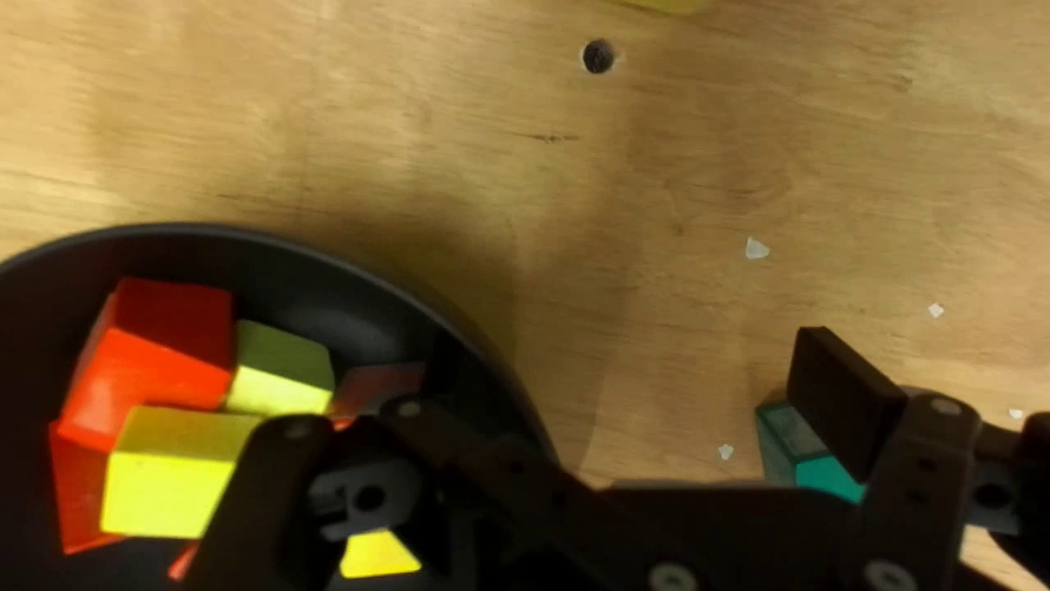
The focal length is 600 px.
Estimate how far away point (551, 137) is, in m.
0.180
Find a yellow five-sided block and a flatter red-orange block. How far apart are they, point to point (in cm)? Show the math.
Yellow five-sided block: pixel (282, 384), depth ~ 16.9 cm
Flatter red-orange block: pixel (158, 350), depth ~ 15.4 cm
Gap in the image plane ~ 2.8 cm
Depth gap = 16.9 - 15.4 = 1.5 cm
Distance = sqrt(gap in the image plane**2 + depth gap**2) = sqrt(2.8**2 + 1.5**2) = 3.2 cm
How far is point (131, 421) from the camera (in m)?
0.151
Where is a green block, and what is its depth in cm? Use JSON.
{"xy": [800, 465], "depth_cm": 17.4}
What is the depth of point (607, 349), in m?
0.200
